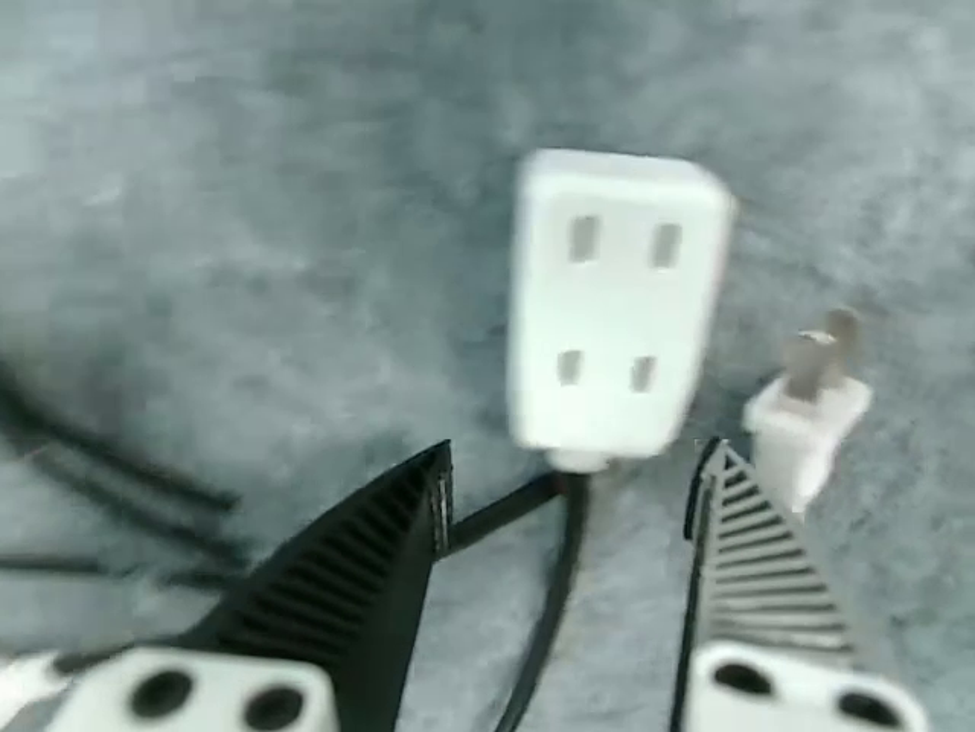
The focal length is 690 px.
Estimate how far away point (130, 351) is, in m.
0.14
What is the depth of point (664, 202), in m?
0.10
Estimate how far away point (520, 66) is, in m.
0.11
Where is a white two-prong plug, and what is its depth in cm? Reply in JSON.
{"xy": [800, 418], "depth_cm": 13.1}
